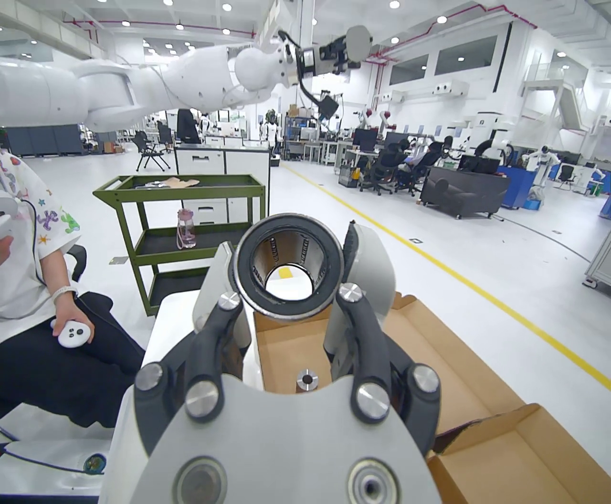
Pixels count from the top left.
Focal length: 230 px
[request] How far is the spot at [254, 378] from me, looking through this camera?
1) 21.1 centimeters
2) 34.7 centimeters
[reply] 2) 34.7 centimeters
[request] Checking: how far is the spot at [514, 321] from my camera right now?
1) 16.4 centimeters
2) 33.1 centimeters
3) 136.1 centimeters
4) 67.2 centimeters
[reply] 3) 136.1 centimeters
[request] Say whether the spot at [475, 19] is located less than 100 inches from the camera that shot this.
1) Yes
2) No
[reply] 2) No
